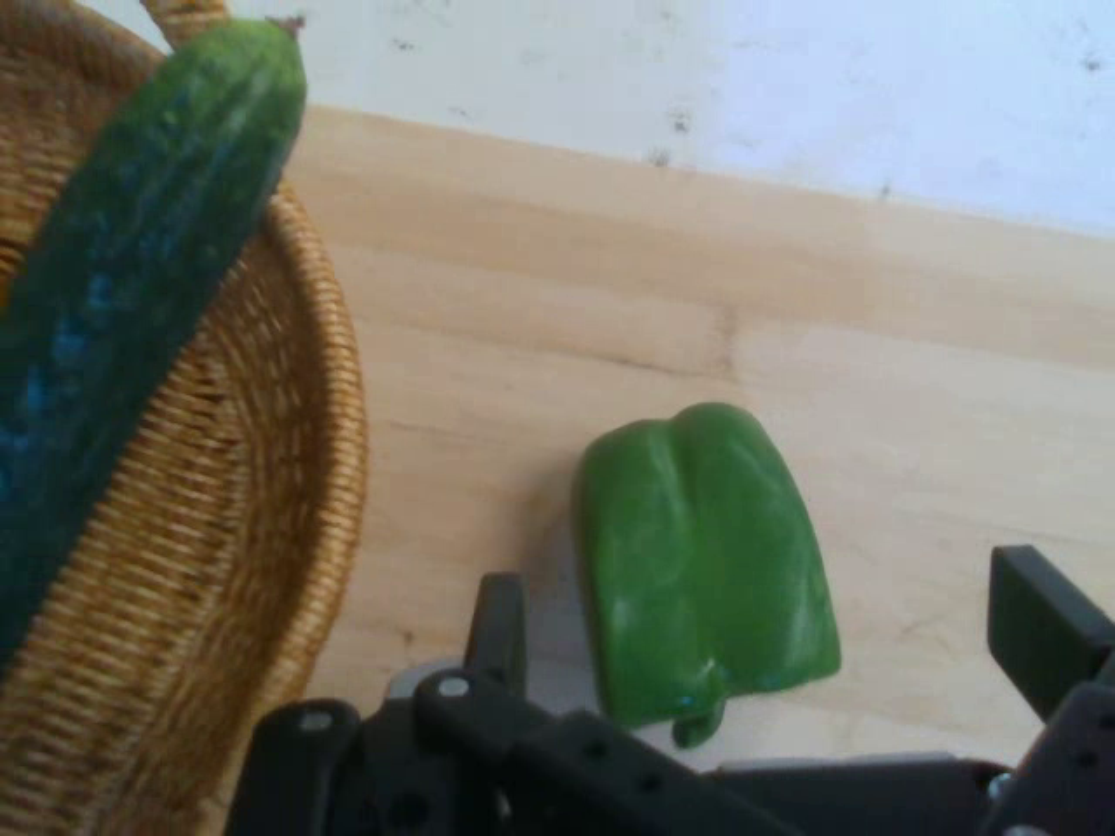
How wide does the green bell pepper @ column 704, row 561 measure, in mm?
57 mm

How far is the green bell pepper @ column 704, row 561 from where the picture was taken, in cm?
25.7 cm

